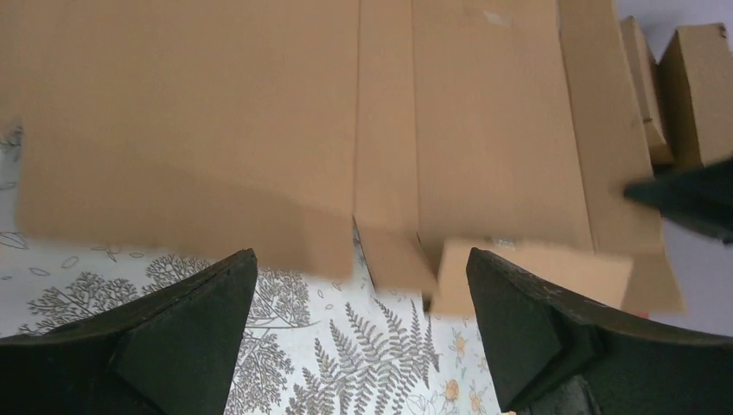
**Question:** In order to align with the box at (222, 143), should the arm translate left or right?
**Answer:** left

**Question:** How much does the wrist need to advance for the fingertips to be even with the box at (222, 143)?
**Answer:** approximately 0.102 m

